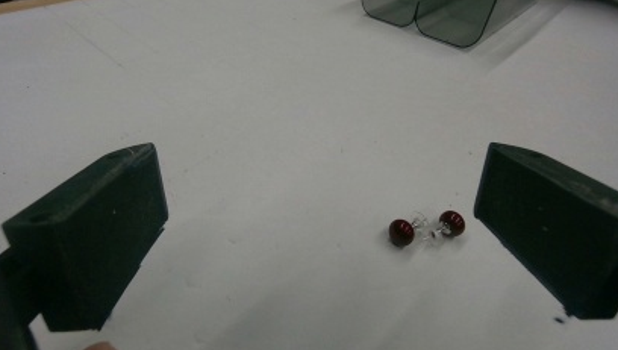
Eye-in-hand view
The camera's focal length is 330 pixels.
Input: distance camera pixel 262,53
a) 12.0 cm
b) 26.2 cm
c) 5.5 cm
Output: b) 26.2 cm
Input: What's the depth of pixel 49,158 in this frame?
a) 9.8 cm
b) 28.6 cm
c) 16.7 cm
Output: c) 16.7 cm
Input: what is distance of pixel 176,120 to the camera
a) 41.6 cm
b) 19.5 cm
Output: b) 19.5 cm
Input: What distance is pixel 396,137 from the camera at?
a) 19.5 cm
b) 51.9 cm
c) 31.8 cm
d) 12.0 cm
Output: a) 19.5 cm
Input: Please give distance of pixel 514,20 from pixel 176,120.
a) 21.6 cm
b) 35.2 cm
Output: b) 35.2 cm
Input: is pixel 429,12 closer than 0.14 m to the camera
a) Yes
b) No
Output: b) No
